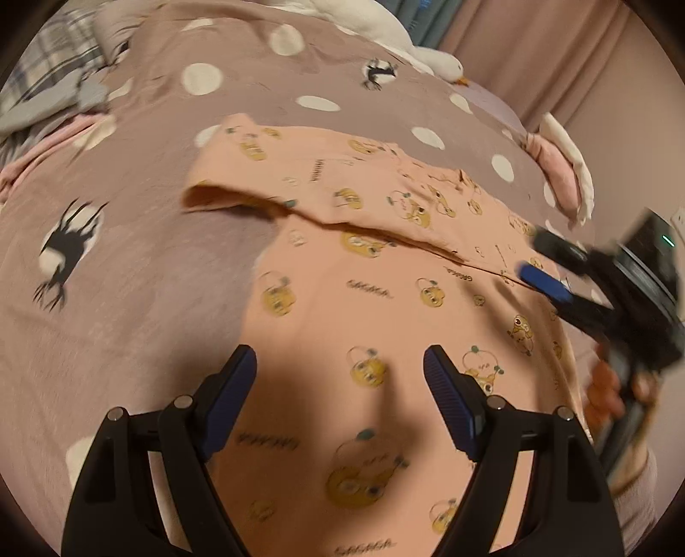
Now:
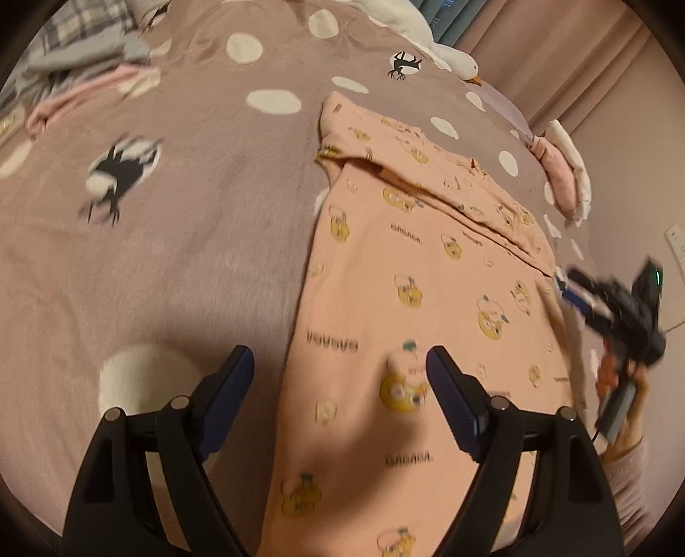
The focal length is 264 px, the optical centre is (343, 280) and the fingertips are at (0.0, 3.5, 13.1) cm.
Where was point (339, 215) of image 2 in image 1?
[277, 283]
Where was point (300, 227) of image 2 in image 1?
[235, 301]
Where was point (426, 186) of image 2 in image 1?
[395, 224]
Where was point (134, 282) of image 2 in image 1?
[81, 370]
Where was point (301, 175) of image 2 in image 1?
[242, 230]
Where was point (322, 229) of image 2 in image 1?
[254, 306]
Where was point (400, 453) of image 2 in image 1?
[353, 543]
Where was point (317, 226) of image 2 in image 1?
[248, 301]
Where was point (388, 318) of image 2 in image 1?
[338, 405]
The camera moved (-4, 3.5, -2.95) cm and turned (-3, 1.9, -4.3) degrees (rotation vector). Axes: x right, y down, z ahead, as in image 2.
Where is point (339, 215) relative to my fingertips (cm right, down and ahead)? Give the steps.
In image 1: (277, 283)
Lens distortion: small
Corrected for the turn = (277, 283) rotated by (3, -1.9, 4.3) degrees = (268, 264)
Disparity in x = 268 - 339 = -71 px
Pixels from centre = 268 - 343 = -75 px
Depth = (focal length * move right - pixels from centre * move ahead) / disparity = (264 * (-4) - (-75) * (-2.95)) / (-71) = (-1056 - 221.25) / (-71) = -1277.25 / (-71) = 18.0 cm
Right of the camera = (x - centre x) * depth / focal length = (339 - 343) * 18.0 / 264 = -0.3 cm
Down from the camera = (y - centre y) * depth / focal length = (215 - 280) * 18.0 / 264 = -4.4 cm
From the fingertips = (right, down, depth) - fingertips = (-0.3, -4.4, 18.0) - (0.0, 3.5, 13.1) = (-0.3, -7.9, 4.9) cm
Is that point where the fingertips would close? no
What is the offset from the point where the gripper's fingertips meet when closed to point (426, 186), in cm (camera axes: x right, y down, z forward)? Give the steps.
In image 1: (395, 224)
Lens distortion: too large to triangulate
Depth by eye ≈ 23.6 cm
Right of the camera ≈ 8.1 cm
Down from the camera ≈ -9.1 cm
From the fingertips = (right, down, depth) - fingertips = (8.1, -9.1, 23.6) - (0.0, 3.5, 13.1) = (8.1, -12.6, 10.5) cm
Is that point where the fingertips would close? no
